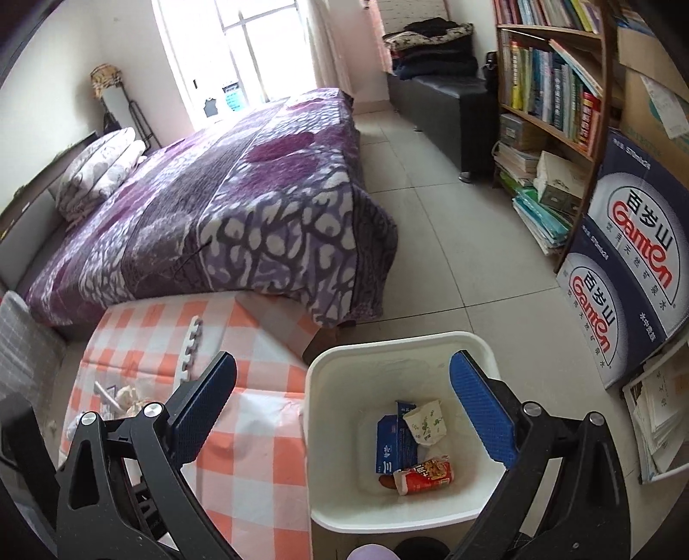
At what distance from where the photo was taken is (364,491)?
14.68 inches

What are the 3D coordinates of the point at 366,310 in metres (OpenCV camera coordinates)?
(0.039, 0.052, 0.475)

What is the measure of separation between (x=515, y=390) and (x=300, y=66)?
2511 mm

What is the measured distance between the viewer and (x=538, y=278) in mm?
612

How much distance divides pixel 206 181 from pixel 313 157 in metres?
0.282

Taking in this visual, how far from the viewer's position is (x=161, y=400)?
298 millimetres

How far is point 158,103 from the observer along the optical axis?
1605mm

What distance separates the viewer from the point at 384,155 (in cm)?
125.7

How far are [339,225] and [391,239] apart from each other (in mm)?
97

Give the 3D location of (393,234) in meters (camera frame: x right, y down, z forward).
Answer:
(0.083, -0.080, 0.441)

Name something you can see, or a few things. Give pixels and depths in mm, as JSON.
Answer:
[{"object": "paper cup", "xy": [427, 422], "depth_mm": 409}, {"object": "bin", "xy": [327, 431], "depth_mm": 303}, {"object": "red noodle cup", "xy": [427, 473], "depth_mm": 331}, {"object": "blue carton", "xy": [394, 438], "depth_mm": 405}]

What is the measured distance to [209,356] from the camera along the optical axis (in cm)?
34.4

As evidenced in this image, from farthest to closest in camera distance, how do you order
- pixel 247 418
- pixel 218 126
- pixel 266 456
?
pixel 218 126
pixel 247 418
pixel 266 456

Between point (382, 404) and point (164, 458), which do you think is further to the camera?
point (382, 404)

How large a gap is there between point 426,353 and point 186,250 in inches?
17.29

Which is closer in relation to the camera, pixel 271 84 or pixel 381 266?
pixel 381 266

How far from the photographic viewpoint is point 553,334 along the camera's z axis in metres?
0.498

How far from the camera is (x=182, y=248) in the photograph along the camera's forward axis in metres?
0.428
